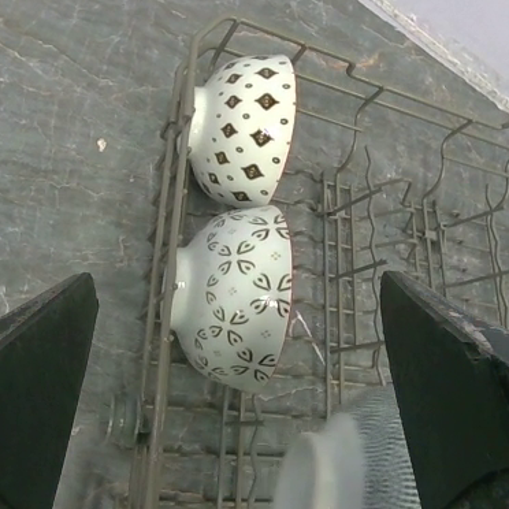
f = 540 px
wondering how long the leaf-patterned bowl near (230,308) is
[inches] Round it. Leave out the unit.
4
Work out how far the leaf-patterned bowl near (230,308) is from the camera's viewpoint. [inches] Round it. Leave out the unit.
11
